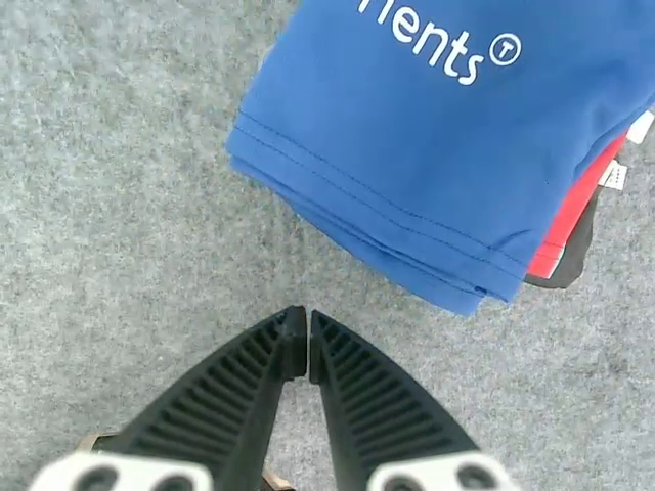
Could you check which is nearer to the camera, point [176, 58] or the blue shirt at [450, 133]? the blue shirt at [450, 133]
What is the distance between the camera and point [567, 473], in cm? 31 cm
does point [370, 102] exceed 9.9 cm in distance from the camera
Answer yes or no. yes
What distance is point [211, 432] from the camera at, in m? 0.09 m
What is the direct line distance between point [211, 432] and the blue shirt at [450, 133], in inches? 6 in
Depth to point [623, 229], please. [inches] 11 in
